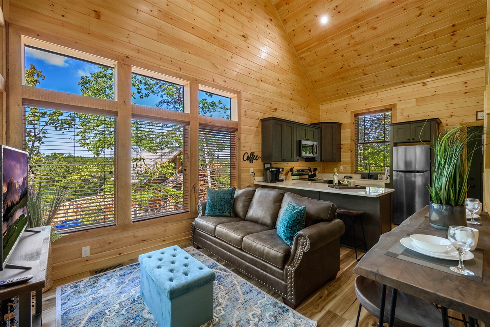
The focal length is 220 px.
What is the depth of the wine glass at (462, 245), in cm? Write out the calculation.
Edges: (461, 226), (460, 273)
Actual size ≈ 22.3 cm
Apparent size = √((461 − 460)² + (273 − 226)²) = 47 px
Depth = focal length × actual size ÷ apparent size = 220 × 22.3 ÷ 47 = 104.4 cm
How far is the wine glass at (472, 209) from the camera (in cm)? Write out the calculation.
Edges: (472, 198), (473, 224)
Actual size ≈ 20.7 cm
Apparent size = √((473 − 472)² + (224 − 198)²) = 26 px
Depth = focal length × actual size ÷ apparent size = 220 × 20.7 ÷ 26 = 175.2 cm
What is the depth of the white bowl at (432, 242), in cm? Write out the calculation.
Edges: (409, 236), (450, 245)
Actual size ≈ 23.3 cm
Apparent size = √((450 − 409)² + (245 − 236)²) = 42 px
Depth = focal length × actual size ÷ apparent size = 220 × 23.3 ÷ 42 = 122.0 cm
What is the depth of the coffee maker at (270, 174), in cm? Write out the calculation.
Edges: (270, 166), (270, 182)
Actual size ≈ 34.7 cm
Apparent size = 182 − 166 = 16 px
Depth = focal length × actual size ÷ apparent size = 220 × 34.7 ÷ 16 = 477.1 cm
